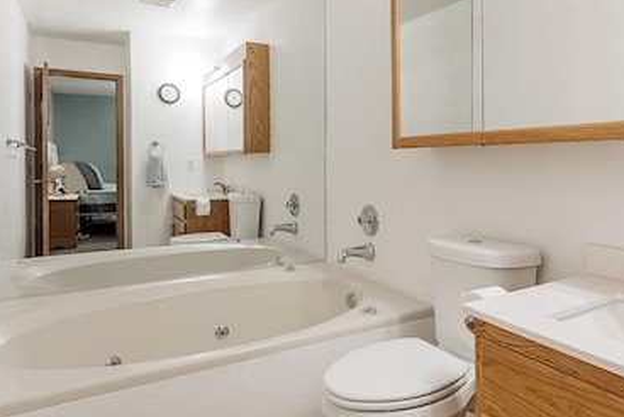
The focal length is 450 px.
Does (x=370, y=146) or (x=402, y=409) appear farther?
(x=370, y=146)

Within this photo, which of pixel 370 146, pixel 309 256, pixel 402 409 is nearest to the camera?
pixel 402 409

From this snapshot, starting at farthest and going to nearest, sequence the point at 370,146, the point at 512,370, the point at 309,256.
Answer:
the point at 309,256
the point at 370,146
the point at 512,370

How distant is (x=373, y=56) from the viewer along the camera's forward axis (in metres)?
2.13

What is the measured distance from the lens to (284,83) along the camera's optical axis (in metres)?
2.82

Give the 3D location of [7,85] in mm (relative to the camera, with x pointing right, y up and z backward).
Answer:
(-1452, 613, -2292)

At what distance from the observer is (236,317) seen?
2.44 metres

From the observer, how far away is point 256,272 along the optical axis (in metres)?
2.49

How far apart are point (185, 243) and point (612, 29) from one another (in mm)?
2321

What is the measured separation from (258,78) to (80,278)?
1.49 m

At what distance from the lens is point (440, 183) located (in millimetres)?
1797

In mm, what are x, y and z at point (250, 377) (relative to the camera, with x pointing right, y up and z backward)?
(-190, -547, -1590)

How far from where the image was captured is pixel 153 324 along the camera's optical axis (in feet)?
7.45

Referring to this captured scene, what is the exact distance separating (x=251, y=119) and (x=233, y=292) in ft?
3.58

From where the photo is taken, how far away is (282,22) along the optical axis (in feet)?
9.05

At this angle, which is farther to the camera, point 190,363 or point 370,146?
point 370,146

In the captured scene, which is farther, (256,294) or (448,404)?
(256,294)

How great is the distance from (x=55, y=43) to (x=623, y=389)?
8.96ft

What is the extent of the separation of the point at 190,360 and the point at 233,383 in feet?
0.54

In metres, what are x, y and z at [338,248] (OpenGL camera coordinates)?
(0.17, -0.21, -2.58)

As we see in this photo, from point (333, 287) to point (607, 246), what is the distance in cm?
142

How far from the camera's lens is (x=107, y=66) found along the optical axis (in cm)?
244

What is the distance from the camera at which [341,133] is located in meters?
2.46
